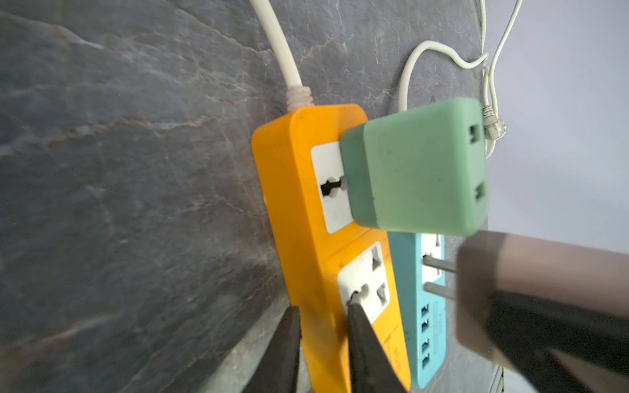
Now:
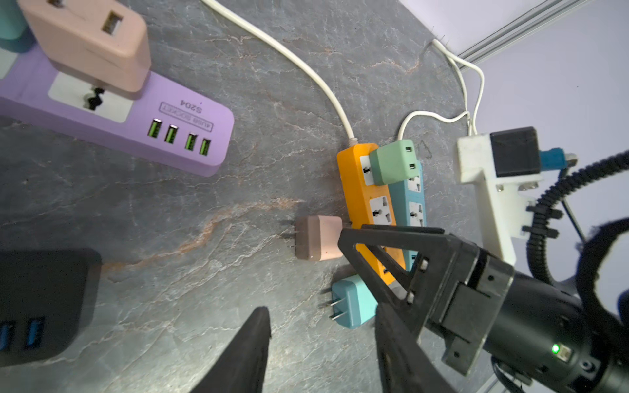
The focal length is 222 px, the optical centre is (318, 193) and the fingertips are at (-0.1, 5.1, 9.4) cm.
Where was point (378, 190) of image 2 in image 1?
[362, 234]
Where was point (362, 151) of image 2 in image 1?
[320, 130]
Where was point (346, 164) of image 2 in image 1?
[273, 168]
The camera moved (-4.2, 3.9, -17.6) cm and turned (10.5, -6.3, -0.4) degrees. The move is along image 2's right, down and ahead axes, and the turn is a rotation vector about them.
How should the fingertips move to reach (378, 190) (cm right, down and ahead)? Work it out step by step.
In image 1: (362, 234)
Lens distortion: small
Without the rotation = (362, 234) rotated by (-10.5, 6.3, 0.4) degrees = (391, 280)
Disparity in y = 280 - 190 = 90 px
Pixels from centre = 280 - 193 = 87 px
Depth = (focal length * move down - pixels from centre * move ahead) / disparity = (222 * 3.9 - 87 * (-17.6)) / 90 = (865.8 - (-1531.2)) / 90 = 2397 / 90 = 26.6 cm
Right of the camera = (x - centre x) * depth / focal length = (378 - 318) * 26.6 / 222 = 7.2 cm
Down from the camera = (y - centre y) * depth / focal length = (190 - 193) * 26.6 / 222 = -0.4 cm
Offset = (right, down, depth) - fingertips = (7.2, -0.4, 26.6) - (-0.1, 5.1, 9.4) = (7.3, -5.5, 17.2) cm
Between the fingers? no
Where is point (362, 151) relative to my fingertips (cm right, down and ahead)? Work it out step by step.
In image 1: (320, 130)
Lens distortion: small, but non-square pixels can throw off triangulation
Depth: about 26.5 cm
Right of the camera: about 5.3 cm
Down from the camera: about -4.7 cm
Offset = (right, down, depth) - fingertips = (5.3, -4.7, 26.5) - (-0.1, 5.1, 9.4) = (5.4, -9.8, 17.1) cm
Between the fingers? no
